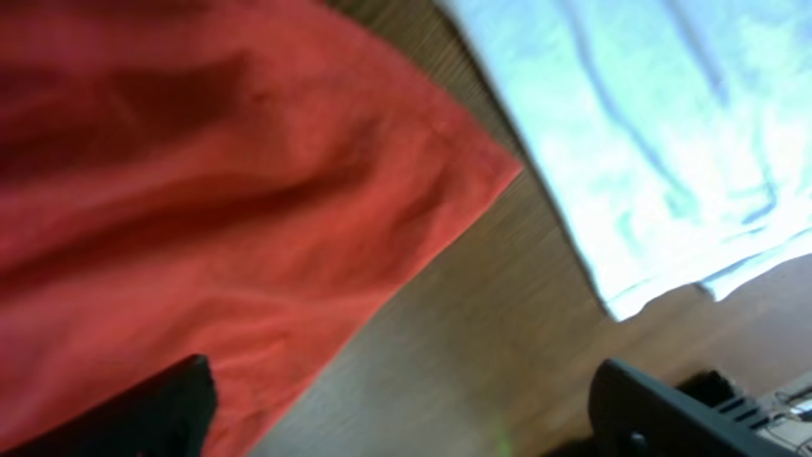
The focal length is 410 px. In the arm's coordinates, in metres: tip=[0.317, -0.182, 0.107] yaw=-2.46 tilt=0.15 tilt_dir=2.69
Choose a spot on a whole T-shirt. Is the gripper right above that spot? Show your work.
Whole T-shirt: pixel (246, 172)
Going straight down, the gripper lands at: (388, 172)
Error right in the picture ≈ -0.065 m
Error up in the picture ≈ 0.001 m
Picture right, in the arm's axes = (cos(yaw), sin(yaw)) = (cos(-2.46), sin(-2.46)) = (-0.777, -0.630)
Picture up, in the arm's axes = (-sin(yaw), cos(yaw)) = (0.630, -0.777)
Move = error right × picture right + error up × picture up = -0.065 × (-0.777, -0.630) + 0.001 × (0.630, -0.777) = (0.051, 0.040) m
New position = tip + move = (0.317, -0.182) + (0.051, 0.040) = (0.368, -0.142) m
Length of the move = √(0.051² + 0.040²) = 0.065 m
Lined up (within 0.02 m)? 0.065 ≥ 0.02, so no
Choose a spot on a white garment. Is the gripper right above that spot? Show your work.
White garment: pixel (652, 89)
Going straight down, the gripper lands at: (388, 172)
Error right in the picture ≈ 0.112 m
Error up in the picture ≈ 0.038 m
Picture right, in the arm's axes = (cos(yaw), sin(yaw)) = (cos(-2.46), sin(-2.46)) = (-0.777, -0.630)
Picture up, in the arm's axes = (-sin(yaw), cos(yaw)) = (0.630, -0.777)
Move = error right × picture right + error up × picture up = 0.112 × (-0.777, -0.630) + 0.038 × (0.630, -0.777) = (-0.063, -0.100) m
New position = tip + move = (0.317, -0.182) + (-0.063, -0.100) = (0.254, -0.282) m
Length of the move = √((-0.063)² + (-0.100)²) = 0.118 m
Lined up (within 0.02 m)? 0.118 ≥ 0.02, so no
